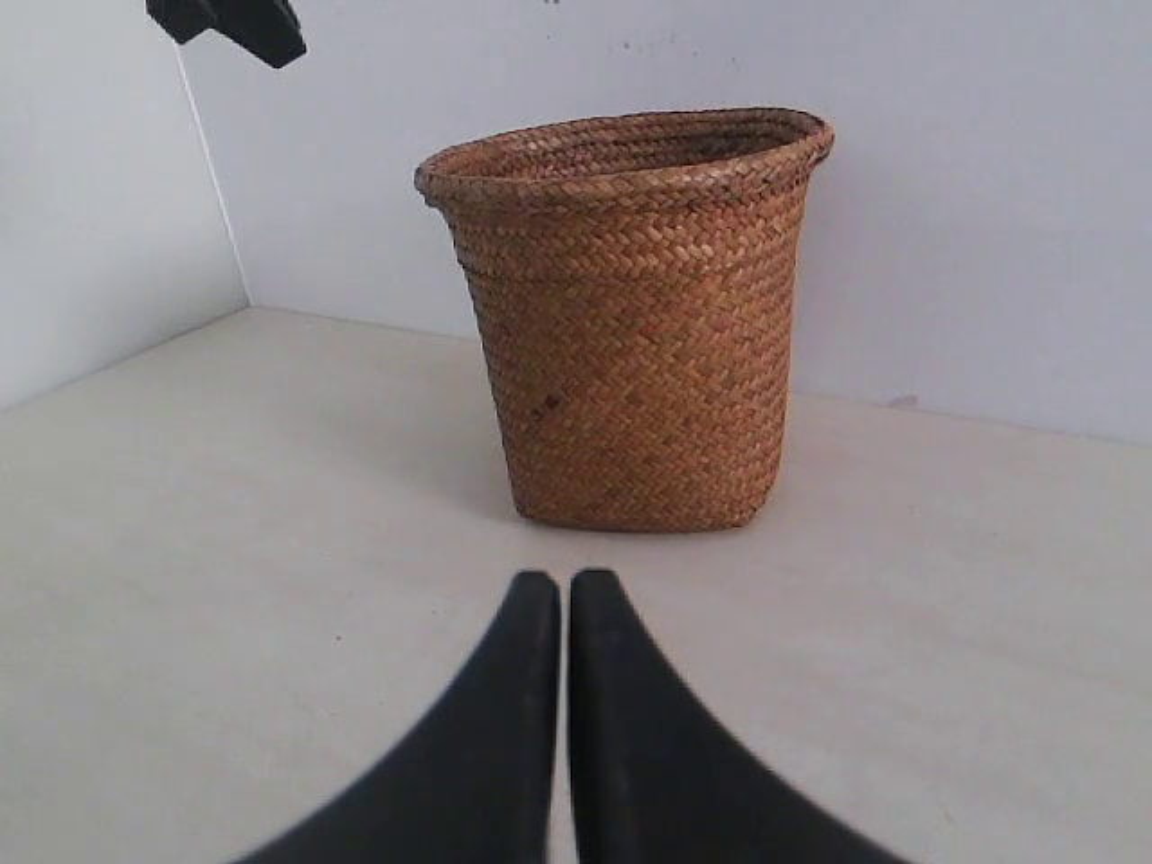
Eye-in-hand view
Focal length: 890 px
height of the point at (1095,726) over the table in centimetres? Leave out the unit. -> 0.0
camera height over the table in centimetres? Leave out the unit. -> 33.6
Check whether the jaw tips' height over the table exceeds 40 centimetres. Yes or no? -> no
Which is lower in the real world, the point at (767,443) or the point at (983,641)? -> point at (983,641)
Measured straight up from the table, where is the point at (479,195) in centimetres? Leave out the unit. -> 23.6
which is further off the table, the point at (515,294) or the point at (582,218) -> point at (582,218)
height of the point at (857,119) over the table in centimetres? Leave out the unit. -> 22.3
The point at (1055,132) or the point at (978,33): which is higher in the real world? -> point at (978,33)
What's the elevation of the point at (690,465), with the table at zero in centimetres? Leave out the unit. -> 5.8
